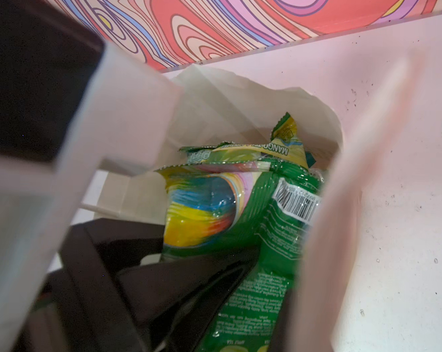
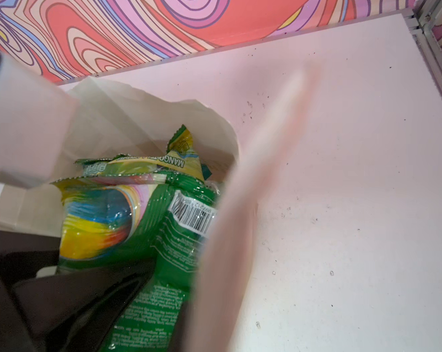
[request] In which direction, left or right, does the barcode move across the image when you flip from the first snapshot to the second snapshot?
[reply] left
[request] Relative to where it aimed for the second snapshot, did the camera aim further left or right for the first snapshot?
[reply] left
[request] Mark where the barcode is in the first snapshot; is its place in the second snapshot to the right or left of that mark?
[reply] left
